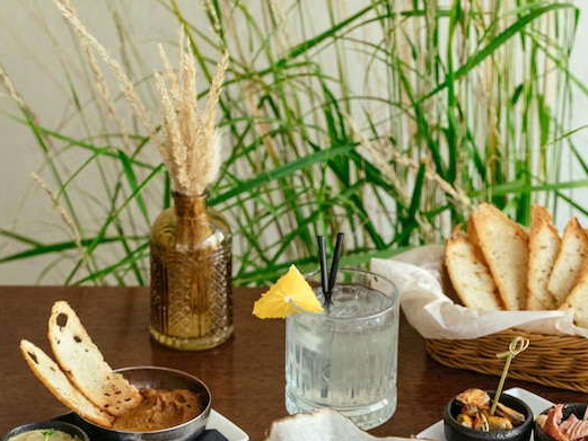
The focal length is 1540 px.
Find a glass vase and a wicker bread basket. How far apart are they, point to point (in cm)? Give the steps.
Glass vase: at (191, 275), depth: about 135.6 cm
Wicker bread basket: at (542, 360), depth: about 132.0 cm
Difference in the image plane: about 31.2 cm
Depth difference = 135.6 - 132.0 = 3.6 cm
Total distance = sqrt(difference in the image plane^2 + depth difference^2) = sqrt(31.2^2 + 3.6^2) = 31.4 cm
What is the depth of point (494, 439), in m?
1.165
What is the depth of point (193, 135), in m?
1.293
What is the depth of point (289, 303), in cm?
121.5
